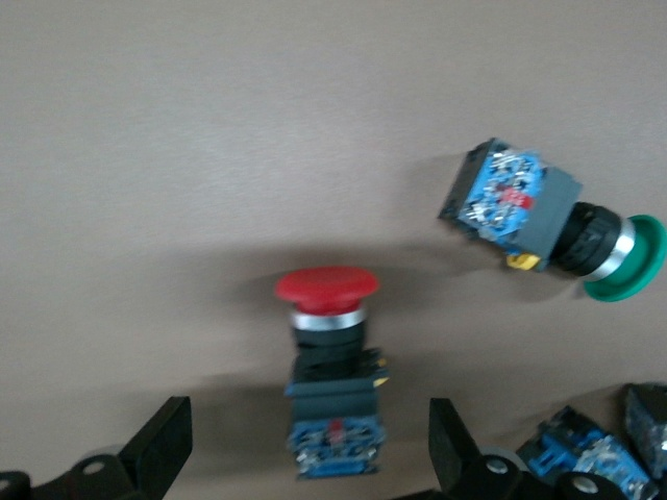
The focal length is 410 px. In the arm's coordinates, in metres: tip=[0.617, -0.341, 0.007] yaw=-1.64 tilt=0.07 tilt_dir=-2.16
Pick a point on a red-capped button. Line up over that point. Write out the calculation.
Red-capped button: at (331, 291)
Going straight down, the gripper lands at: (311, 407)
Gap right in the image ~ 0.010 m
Gap up in the image ~ 0.050 m
Image right, in the arm's axes = (cos(yaw), sin(yaw)) = (cos(-1.64), sin(-1.64)) = (-0.069, -0.998)
Image up, in the arm's axes = (-sin(yaw), cos(yaw)) = (0.998, -0.069)
Move = gap right * image right + gap up * image up = 0.010 * (-0.069, -0.998) + 0.050 * (0.998, -0.069) = (0.049, -0.013) m
Goal = tip + move = (0.617, -0.341) + (0.049, -0.013) = (0.666, -0.354) m
Distance to move = sqrt(0.049**2 + (-0.013)**2) = 0.051 m
Lined up already (within 0.02 m)? 0.051 >= 0.02, so no
